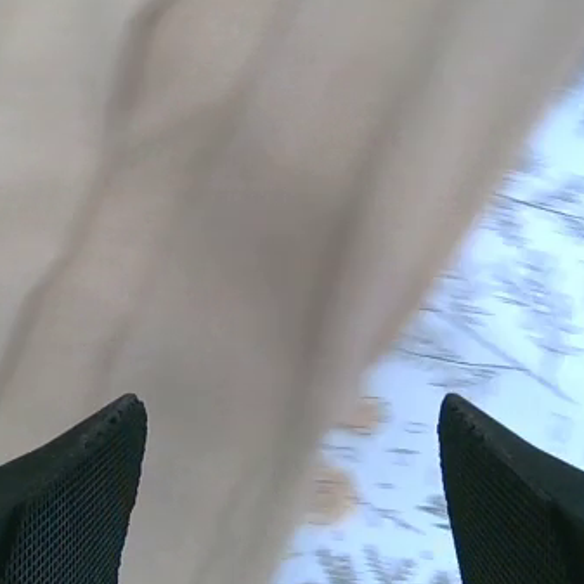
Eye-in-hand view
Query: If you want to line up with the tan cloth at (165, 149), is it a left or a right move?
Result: Left
